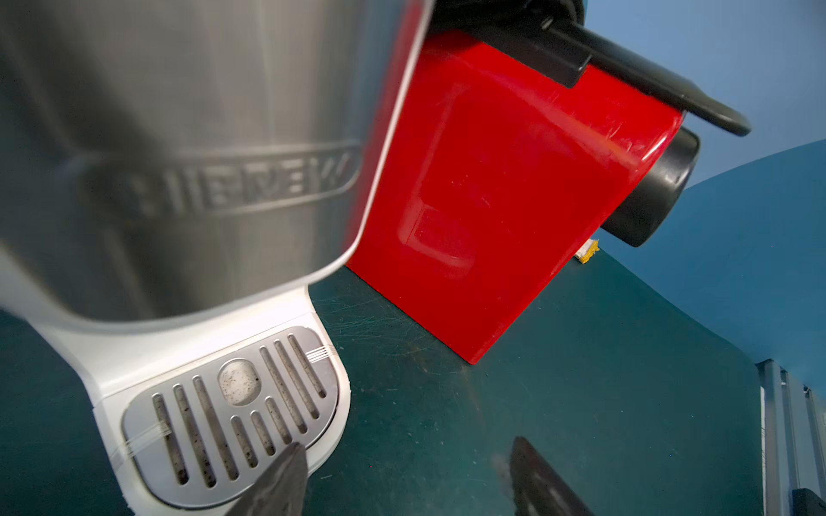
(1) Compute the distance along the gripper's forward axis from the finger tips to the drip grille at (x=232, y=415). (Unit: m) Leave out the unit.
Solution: 0.036
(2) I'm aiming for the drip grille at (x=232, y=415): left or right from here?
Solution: left
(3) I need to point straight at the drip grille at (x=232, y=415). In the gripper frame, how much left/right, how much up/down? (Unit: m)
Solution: left: 0.090, down: 0.043
